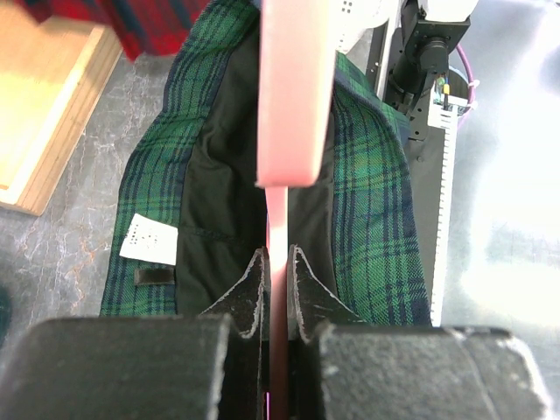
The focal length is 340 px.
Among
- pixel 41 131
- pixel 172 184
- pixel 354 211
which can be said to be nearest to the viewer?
pixel 354 211

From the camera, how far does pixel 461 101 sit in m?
0.534

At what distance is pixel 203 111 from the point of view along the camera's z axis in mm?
237

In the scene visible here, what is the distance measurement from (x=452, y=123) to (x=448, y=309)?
27.9 cm

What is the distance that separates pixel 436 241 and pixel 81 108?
1.692 ft

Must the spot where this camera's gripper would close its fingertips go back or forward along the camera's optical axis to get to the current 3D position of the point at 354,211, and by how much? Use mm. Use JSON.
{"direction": "forward", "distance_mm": 51}

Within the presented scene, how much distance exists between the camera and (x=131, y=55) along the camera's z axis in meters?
0.496

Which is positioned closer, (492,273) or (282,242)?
(282,242)

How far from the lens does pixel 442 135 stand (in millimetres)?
514

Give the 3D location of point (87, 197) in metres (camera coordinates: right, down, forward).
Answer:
(-0.261, -0.019, 0.449)

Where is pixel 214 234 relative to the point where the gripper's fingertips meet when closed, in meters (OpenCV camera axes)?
(-0.048, -0.002, 0.093)

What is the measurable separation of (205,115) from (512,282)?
45.5cm

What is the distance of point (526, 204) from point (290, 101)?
54.0 cm

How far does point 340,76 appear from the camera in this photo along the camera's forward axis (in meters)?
0.196

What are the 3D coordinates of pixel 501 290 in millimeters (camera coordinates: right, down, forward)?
(290, 106, 453)

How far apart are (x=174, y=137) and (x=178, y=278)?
0.317 feet

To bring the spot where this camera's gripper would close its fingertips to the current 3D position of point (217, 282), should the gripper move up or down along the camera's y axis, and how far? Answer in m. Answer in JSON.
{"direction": "down", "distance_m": 0.029}

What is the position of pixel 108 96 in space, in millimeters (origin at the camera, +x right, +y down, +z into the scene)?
(-258, -167, 494)

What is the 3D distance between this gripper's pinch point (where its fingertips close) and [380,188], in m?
0.082

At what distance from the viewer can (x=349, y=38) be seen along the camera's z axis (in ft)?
1.642

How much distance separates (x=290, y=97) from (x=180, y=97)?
0.166 m

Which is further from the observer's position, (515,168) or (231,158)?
(515,168)

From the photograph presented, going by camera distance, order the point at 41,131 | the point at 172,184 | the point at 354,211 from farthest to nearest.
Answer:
the point at 41,131 → the point at 172,184 → the point at 354,211

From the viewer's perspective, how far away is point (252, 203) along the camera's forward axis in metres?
0.253

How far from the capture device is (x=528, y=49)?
58.2cm

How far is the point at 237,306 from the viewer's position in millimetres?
84

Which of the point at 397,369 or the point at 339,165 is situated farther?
the point at 339,165
